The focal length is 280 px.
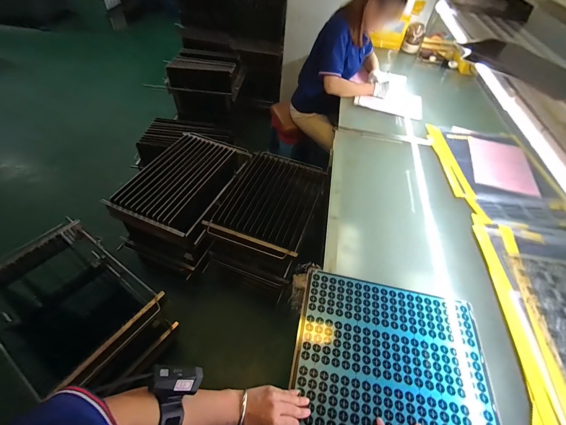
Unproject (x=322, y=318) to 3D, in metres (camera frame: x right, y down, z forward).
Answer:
(0.092, 0.247, 0.658)

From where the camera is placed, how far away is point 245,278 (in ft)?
4.678

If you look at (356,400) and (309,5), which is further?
(309,5)

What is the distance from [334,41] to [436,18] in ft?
3.509

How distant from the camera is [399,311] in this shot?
2.239ft

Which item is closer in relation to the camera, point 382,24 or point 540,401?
point 540,401

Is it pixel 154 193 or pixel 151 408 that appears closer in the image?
pixel 151 408

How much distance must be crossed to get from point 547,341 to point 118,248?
5.397 feet

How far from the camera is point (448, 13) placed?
1.533 m

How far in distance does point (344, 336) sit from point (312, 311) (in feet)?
0.286

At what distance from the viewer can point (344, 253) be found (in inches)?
31.67

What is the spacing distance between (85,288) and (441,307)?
4.801 feet

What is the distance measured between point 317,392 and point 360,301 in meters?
0.228

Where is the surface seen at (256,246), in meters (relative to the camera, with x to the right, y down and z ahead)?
(-0.106, 0.139, 1.139)

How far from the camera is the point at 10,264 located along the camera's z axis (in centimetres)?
104.6

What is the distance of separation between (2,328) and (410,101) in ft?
7.077

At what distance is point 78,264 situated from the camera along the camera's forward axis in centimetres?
126.9

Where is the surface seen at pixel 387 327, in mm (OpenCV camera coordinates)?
(243, 268, 654)

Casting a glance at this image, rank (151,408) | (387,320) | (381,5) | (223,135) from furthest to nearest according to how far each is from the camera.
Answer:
(223,135)
(381,5)
(387,320)
(151,408)

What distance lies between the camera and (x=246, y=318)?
4.558 feet

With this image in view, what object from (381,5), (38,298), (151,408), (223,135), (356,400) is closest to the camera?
(151,408)

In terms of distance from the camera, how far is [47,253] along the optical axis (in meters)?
1.127

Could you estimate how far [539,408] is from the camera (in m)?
0.565
